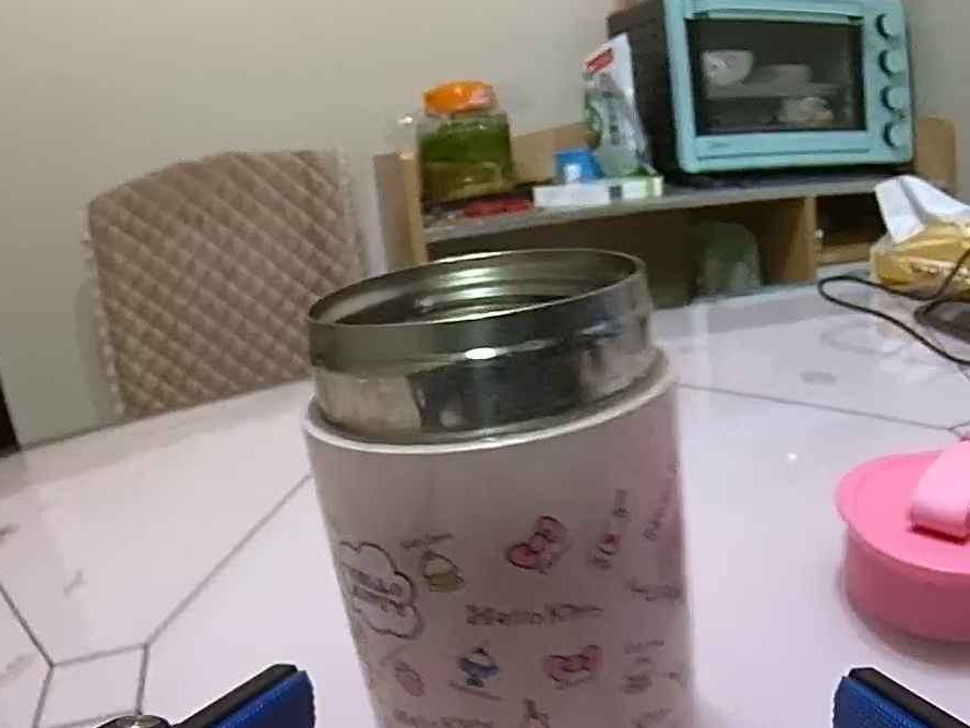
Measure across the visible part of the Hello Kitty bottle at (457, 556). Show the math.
Real span ~ 7.6 cm
Edge pixels: (336, 565), (682, 542)
Apparent span = sqrt((682 - 336)**2 + (565 - 542)**2) = 347 px
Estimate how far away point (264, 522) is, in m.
0.38
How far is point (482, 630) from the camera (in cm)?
16.4
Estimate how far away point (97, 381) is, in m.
1.25
